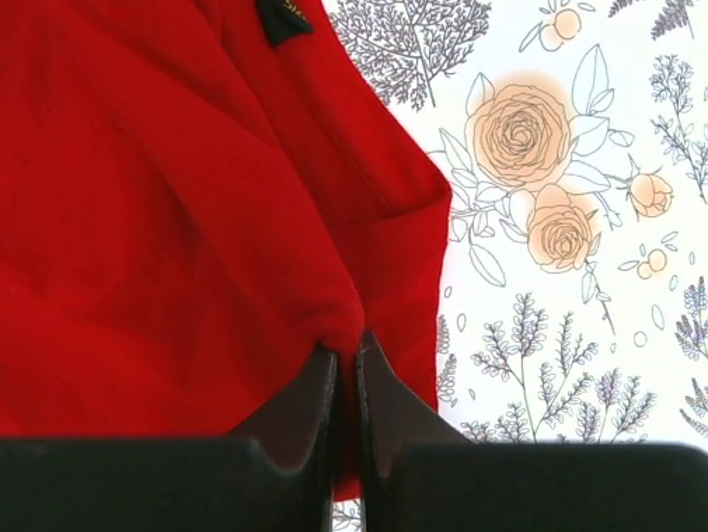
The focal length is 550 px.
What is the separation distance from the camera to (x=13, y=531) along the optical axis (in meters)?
0.03

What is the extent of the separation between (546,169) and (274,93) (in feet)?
0.34

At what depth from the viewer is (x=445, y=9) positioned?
0.20 metres

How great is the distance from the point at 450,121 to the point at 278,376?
0.11 m

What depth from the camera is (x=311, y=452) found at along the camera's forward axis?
7.0 centimetres

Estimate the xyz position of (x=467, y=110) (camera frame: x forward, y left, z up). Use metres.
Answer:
(0.203, -0.042, 0.057)

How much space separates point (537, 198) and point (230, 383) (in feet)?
0.43

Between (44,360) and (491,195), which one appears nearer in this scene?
(44,360)

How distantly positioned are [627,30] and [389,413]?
0.614 feet

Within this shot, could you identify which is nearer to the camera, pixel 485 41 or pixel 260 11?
pixel 260 11

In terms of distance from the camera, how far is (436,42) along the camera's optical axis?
0.651 feet

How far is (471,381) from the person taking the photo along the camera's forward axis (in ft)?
0.71

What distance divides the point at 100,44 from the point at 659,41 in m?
0.19

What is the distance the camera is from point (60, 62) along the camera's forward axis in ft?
0.52

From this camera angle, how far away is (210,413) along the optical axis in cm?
16.6

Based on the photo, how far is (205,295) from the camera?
162 mm

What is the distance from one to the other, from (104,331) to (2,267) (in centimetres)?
3.6

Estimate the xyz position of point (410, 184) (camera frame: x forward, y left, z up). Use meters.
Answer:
(0.186, -0.019, 0.027)

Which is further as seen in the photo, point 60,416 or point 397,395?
point 60,416

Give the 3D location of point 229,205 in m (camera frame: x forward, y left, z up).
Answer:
(0.141, 0.032, 0.015)

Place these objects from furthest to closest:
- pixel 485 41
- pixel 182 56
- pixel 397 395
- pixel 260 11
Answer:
pixel 485 41 > pixel 260 11 > pixel 182 56 > pixel 397 395

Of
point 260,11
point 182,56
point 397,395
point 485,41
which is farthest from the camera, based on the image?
point 485,41

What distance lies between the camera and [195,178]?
143mm
